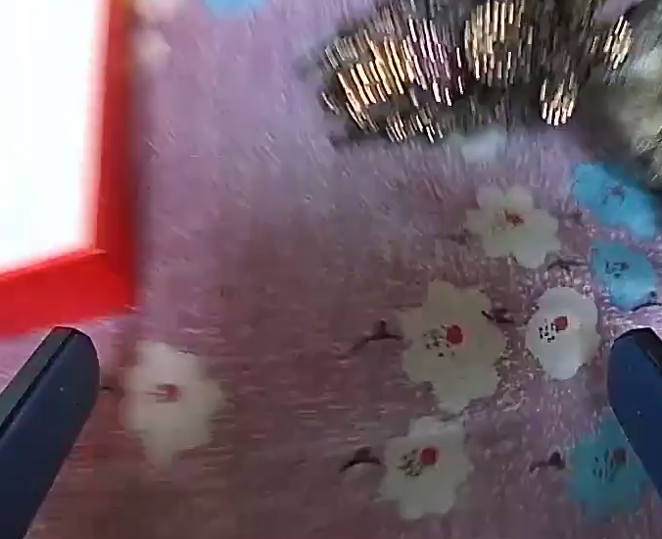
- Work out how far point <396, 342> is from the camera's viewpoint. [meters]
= 0.136
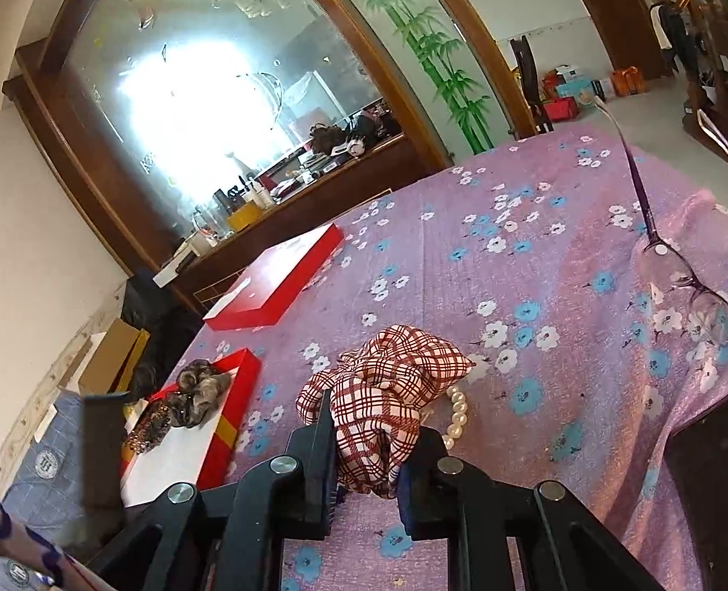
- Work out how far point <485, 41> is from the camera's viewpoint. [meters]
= 0.541
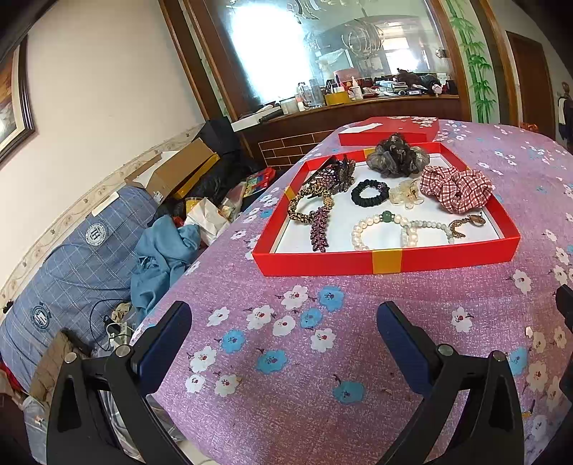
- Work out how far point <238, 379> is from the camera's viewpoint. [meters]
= 0.136
